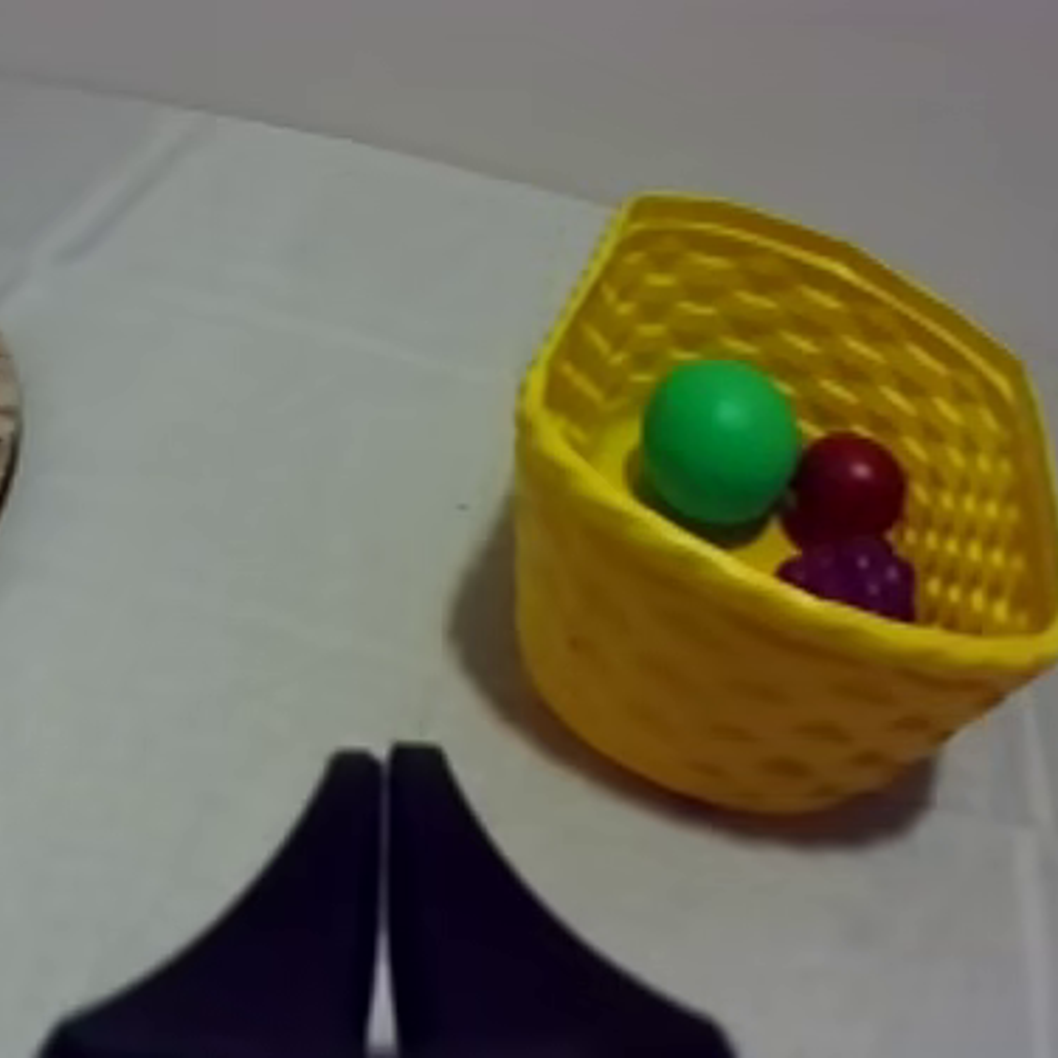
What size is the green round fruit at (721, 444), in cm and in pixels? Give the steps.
Actual size ≈ 6.3 cm
Edges: (721, 361), (721, 524)
Size in pixels = 524 - 361 = 163 px
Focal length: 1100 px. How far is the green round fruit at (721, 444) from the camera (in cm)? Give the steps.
Depth = focal length · actual size / size in pixels = 1100 · 6.3 / 163 = 42.5 cm
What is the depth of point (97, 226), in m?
0.513
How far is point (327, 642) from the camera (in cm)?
35.5
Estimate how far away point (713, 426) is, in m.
0.401
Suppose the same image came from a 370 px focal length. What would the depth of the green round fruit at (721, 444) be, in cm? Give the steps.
Depth = focal length · actual size / size in pixels = 370 · 6.3 / 163 = 14.3 cm
